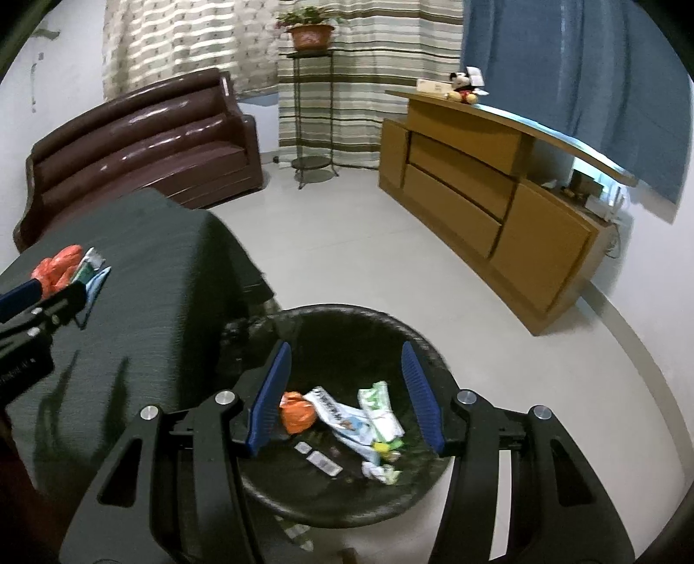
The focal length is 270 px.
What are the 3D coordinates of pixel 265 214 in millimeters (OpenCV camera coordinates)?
(-471, -387, 1455)

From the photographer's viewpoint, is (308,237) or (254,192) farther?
(254,192)

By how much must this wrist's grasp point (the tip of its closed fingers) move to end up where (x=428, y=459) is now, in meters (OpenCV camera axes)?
(0.070, 0.121, 0.064)

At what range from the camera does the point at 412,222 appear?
4.573 feet

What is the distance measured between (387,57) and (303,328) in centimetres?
186.1

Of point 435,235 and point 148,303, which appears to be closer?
point 148,303

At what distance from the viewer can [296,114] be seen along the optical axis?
1605mm

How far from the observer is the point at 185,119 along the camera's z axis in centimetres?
145.5

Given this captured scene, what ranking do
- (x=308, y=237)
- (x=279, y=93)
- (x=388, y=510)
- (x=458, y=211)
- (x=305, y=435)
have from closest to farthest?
(x=388, y=510) → (x=305, y=435) → (x=458, y=211) → (x=308, y=237) → (x=279, y=93)

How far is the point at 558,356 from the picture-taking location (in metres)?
0.759

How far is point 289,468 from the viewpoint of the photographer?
0.755 ft

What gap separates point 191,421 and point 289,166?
87.46 inches

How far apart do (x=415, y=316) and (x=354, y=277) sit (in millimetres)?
300

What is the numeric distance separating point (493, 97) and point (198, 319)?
164.0cm

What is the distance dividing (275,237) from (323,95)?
3.693ft

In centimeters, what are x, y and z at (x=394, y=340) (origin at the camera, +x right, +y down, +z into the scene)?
(5.2, 6.6, 29.8)

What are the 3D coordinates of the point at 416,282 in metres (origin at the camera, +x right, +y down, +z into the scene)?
(0.277, 0.000, 1.061)

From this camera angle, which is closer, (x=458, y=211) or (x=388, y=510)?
(x=388, y=510)

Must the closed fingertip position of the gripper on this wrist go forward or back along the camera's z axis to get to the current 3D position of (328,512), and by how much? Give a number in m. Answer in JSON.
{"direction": "forward", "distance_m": 0.023}

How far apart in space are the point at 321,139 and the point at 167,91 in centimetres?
129.2

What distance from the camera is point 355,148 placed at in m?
1.824

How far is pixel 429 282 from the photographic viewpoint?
41.58 inches

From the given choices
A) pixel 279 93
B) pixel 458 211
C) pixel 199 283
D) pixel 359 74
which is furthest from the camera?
pixel 279 93

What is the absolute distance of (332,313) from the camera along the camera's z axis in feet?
1.017

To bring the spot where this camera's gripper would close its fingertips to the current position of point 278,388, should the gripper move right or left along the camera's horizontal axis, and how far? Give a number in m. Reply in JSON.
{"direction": "left", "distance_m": 0.026}

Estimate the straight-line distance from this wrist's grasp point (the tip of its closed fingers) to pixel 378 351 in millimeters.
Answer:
189

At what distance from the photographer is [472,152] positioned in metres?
0.842
